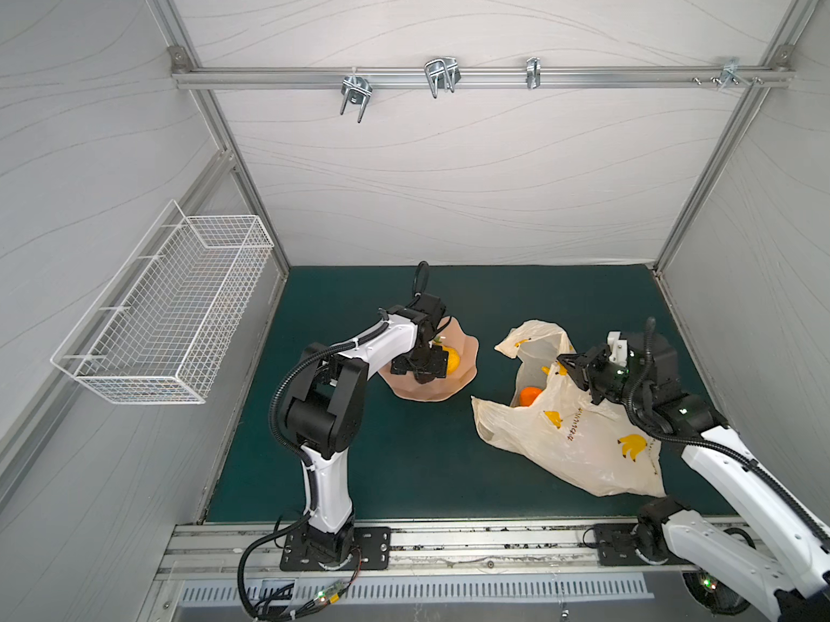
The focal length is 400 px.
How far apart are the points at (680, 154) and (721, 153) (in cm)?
8.9
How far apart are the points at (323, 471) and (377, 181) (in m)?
0.745
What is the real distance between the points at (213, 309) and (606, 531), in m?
0.814
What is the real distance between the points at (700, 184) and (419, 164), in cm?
73.9
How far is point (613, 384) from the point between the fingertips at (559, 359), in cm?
14.0
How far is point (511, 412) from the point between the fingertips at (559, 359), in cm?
14.7
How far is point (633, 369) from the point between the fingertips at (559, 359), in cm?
18.9
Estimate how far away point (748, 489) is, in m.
0.470
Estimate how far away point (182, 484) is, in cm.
79.5
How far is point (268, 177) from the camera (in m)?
1.033
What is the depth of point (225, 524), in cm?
78.8
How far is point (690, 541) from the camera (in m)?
0.598
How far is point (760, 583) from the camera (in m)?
0.488
